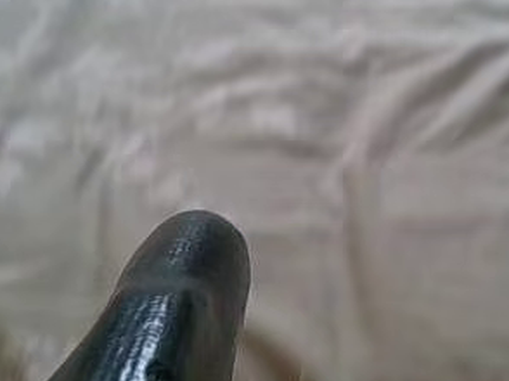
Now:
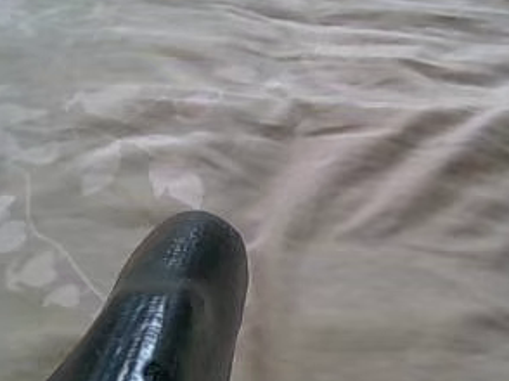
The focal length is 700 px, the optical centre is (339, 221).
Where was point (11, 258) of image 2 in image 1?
[148, 180]
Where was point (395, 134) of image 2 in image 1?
[456, 62]
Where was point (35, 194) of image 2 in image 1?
[160, 133]
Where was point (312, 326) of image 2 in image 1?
[394, 218]
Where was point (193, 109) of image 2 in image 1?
[281, 57]
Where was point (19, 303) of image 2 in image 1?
[159, 214]
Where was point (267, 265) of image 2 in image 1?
[354, 175]
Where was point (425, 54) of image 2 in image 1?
out of view
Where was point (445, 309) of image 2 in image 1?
[506, 199]
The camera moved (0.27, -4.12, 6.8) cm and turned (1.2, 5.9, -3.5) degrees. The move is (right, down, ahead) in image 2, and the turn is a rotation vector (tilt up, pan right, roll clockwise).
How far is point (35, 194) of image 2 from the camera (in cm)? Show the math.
Match in image 1: (160, 133)
Lens distortion: small
Without the rotation = (160, 133) rotated by (-1.2, -5.9, 3.5) degrees = (87, 132)
Disparity in y = 132 - 194 = -62 px
Pixels from centre = 132 - 221 = -89 px
Depth = (focal length × move down - pixels from centre × move ahead) / disparity = (700 × (-4.12) - (-89) × 6.8) / (-62) = (-2884 - (-605.2)) / (-62) = -2278.8 / (-62) = 36.8 cm
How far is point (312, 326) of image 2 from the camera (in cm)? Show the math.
Match in image 1: (394, 218)
Lens distortion: small
Without the rotation = (394, 218) rotated by (-1.2, -5.9, 3.5) degrees = (321, 234)
Disparity in y = 234 - 326 = -92 px
Pixels from centre = 234 - 221 = 13 px
Depth = (focal length × move down - pixels from centre × move ahead) / disparity = (700 × (-4.12) - 13 × 6.8) / (-92) = (-2884 - 88.4) / (-92) = -2972.4 / (-92) = 32.3 cm
